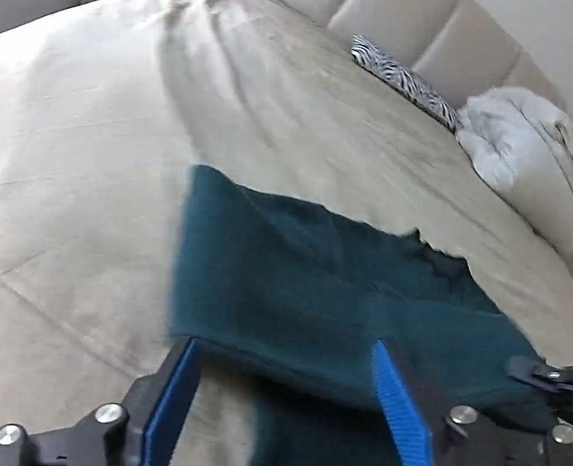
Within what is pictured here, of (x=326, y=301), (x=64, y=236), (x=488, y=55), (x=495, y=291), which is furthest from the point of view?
(x=488, y=55)

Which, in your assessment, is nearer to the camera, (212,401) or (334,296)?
(212,401)

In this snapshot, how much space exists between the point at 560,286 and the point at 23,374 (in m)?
1.26

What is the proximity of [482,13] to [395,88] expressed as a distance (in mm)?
712

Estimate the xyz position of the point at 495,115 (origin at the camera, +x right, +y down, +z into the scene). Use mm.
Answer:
(786, -445, 1158)

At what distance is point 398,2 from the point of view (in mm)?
1433

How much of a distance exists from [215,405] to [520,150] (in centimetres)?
123.7

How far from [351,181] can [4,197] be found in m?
0.40

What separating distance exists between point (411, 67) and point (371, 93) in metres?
0.73

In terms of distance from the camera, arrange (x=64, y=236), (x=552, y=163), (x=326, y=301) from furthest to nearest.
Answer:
(x=552, y=163), (x=326, y=301), (x=64, y=236)

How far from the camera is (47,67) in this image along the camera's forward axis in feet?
0.91

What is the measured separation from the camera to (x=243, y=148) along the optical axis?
1.220 feet

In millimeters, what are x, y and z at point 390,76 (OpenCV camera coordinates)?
(425, -639, 1354)

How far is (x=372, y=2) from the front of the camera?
1458mm

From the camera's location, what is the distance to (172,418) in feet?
0.25

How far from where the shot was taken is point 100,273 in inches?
7.43

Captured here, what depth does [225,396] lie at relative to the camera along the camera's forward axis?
177 mm

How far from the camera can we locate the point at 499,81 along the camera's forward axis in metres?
1.50

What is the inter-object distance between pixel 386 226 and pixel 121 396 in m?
0.37

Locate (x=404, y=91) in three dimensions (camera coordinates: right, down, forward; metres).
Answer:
(0.486, -0.584, 1.374)

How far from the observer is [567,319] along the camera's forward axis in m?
0.73

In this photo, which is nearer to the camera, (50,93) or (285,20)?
(50,93)
